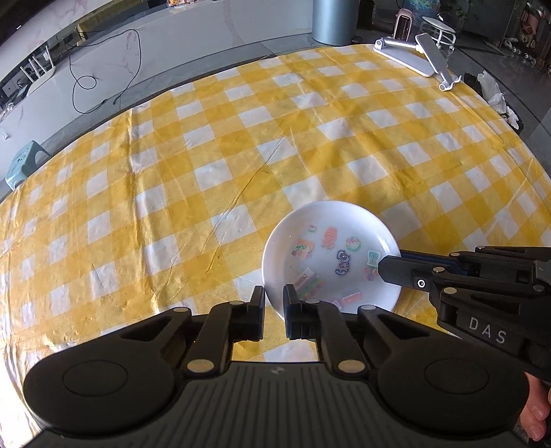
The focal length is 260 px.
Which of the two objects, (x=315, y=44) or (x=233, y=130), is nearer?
(x=233, y=130)

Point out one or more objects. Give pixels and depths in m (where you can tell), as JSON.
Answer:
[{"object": "white tablet stand", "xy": [417, 55], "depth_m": 0.303}, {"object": "white plate", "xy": [330, 255], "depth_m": 0.173}, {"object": "small stool", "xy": [24, 165]}, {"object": "yellow checked tablecloth", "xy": [206, 172], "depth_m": 0.218}, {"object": "grey bin", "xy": [330, 20], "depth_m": 0.944}]

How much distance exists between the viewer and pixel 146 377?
51 millimetres

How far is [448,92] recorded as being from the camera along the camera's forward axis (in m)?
0.28

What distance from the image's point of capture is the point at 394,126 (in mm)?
237

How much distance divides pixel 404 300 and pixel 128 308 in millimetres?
205

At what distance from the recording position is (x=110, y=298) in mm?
171

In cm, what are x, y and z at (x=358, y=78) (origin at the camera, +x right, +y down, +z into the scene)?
(10.6, -19.7, 27.9)

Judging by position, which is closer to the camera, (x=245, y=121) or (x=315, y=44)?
(x=245, y=121)

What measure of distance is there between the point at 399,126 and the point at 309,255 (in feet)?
0.59

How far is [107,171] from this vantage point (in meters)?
0.23

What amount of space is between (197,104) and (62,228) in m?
0.21

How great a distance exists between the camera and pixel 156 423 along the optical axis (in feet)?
0.12

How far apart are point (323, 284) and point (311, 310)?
0.206 ft

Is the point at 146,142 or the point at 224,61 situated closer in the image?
the point at 146,142

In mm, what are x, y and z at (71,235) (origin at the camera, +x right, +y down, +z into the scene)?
(-205, 5, 197)

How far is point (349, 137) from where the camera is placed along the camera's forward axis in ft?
0.75

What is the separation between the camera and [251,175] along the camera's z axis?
0.21 m
